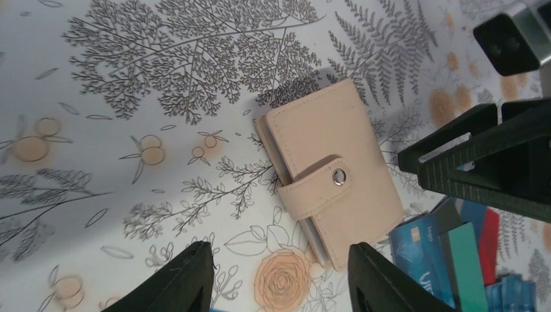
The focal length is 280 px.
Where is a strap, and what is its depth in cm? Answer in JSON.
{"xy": [308, 195], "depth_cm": 15.9}
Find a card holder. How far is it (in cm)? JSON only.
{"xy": [337, 193], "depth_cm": 16.6}
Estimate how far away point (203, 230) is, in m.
0.148
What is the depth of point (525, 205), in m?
0.149
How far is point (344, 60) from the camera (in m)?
0.208
